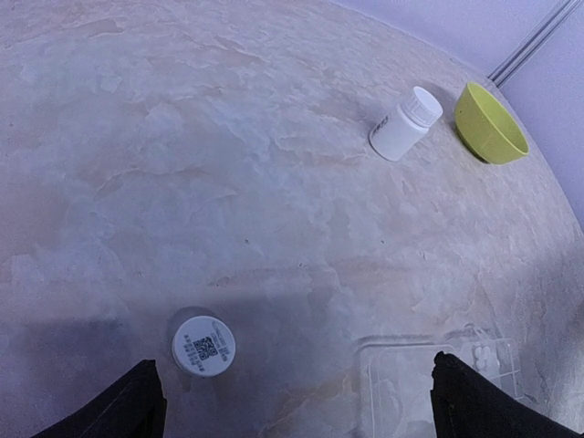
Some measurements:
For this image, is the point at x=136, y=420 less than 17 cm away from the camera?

yes

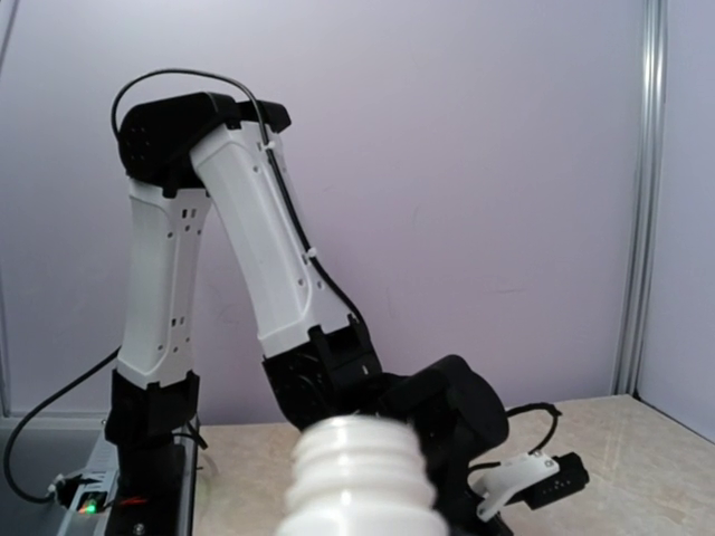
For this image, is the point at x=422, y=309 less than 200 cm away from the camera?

yes

